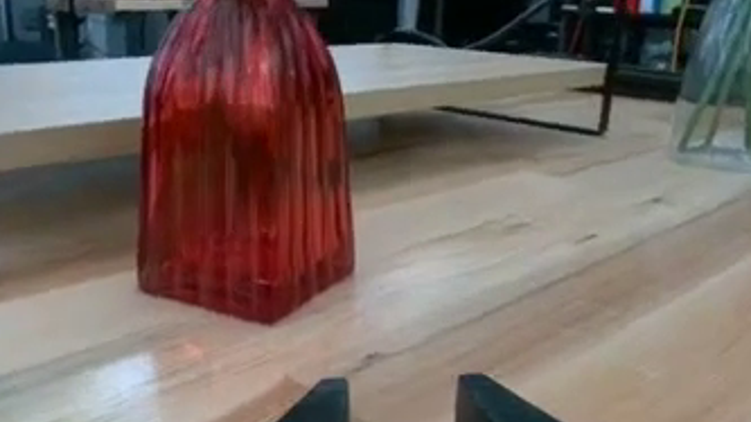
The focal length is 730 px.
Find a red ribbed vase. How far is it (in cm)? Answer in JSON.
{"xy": [242, 118], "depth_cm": 19.4}
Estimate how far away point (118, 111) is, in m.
0.268
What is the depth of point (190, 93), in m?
0.193
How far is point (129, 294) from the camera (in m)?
0.211
